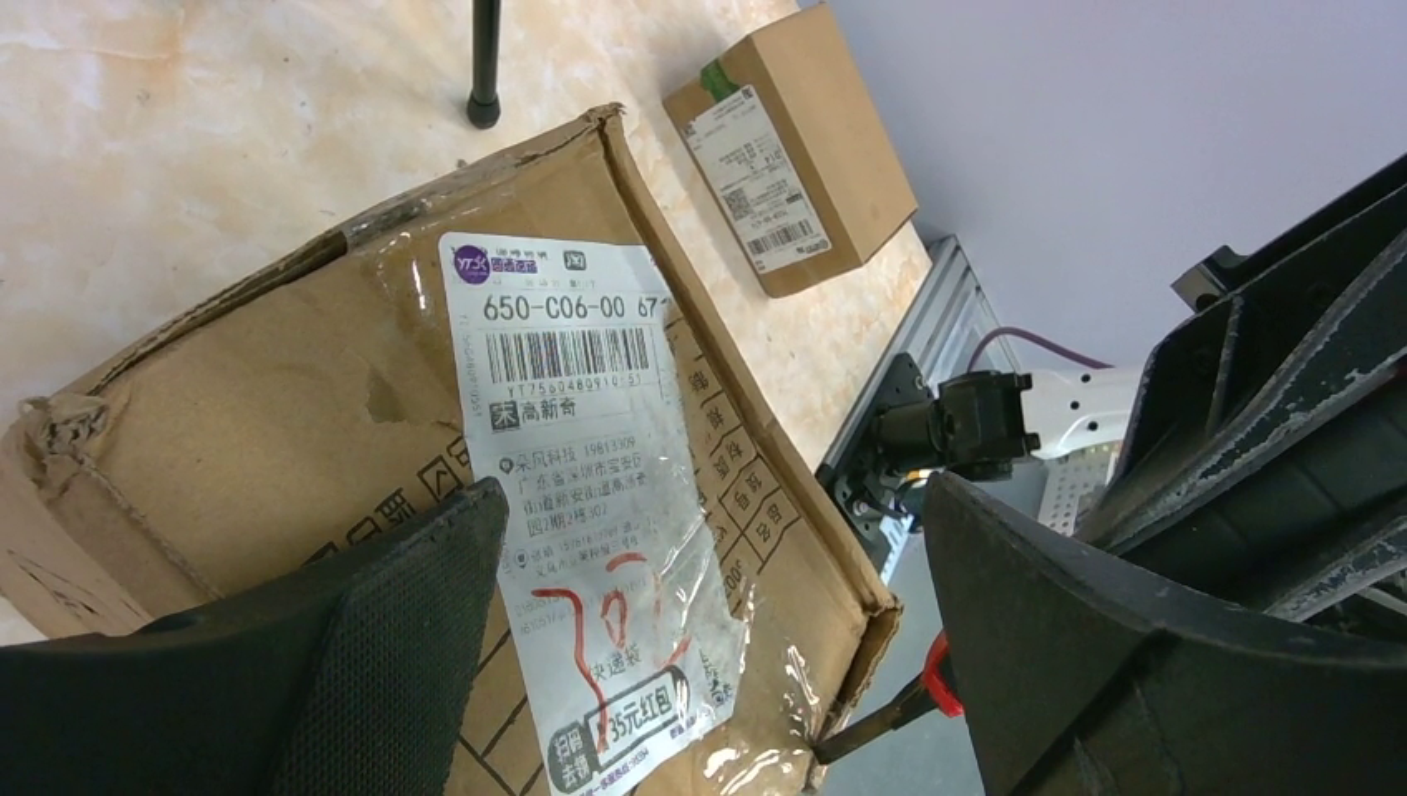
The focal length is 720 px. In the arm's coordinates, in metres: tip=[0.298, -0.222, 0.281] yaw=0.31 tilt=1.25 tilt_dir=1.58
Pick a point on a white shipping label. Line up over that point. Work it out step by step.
White shipping label: at (749, 173)
Where the gripper would land: (621, 505)
Error right in the picture ≈ 0.233 m
Error up in the picture ≈ 0.282 m
Picture right, in the arm's axes = (cos(yaw), sin(yaw)) = (cos(0.31), sin(0.31)) = (0.952, 0.305)
Picture up, in the arm's axes = (-sin(yaw), cos(yaw)) = (-0.305, 0.952)
Move = error right × picture right + error up × picture up = 0.233 × (0.952, 0.305) + 0.282 × (-0.305, 0.952) = (0.136, 0.340) m
New position = tip + move = (0.298, -0.222) + (0.136, 0.340) = (0.434, 0.118) m
Distance to move = √(0.136² + 0.340²) = 0.366 m
Lined up before the move (within 0.02 m)? 0.366 ≥ 0.02, so no
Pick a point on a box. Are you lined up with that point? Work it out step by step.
Box: at (774, 116)
Where the gripper would land: (621, 505)
Error right in the picture ≈ 0.216 m
Error up in the picture ≈ 0.300 m
Picture right, in the arm's axes = (cos(yaw), sin(yaw)) = (cos(0.31), sin(0.31)) = (0.952, 0.305)
Picture up, in the arm's axes = (-sin(yaw), cos(yaw)) = (-0.305, 0.952)
Move = error right × picture right + error up × picture up = 0.216 × (0.952, 0.305) + 0.300 × (-0.305, 0.952) = (0.114, 0.351) m
New position = tip + move = (0.298, -0.222) + (0.114, 0.351) = (0.412, 0.129) m
Distance to move = √(0.114² + 0.351²) = 0.369 m
Lined up (within 0.02 m)? 0.369 ≥ 0.02, so no
